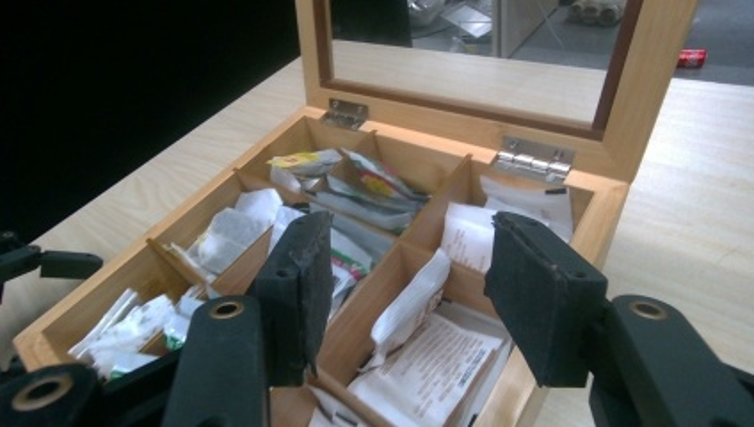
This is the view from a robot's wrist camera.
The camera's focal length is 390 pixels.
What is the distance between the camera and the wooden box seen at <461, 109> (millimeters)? Depth: 226 mm.
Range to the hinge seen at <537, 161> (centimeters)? Approximately 20 cm.
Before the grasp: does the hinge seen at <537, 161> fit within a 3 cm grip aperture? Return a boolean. True
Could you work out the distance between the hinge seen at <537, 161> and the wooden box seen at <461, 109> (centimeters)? approx 5 cm
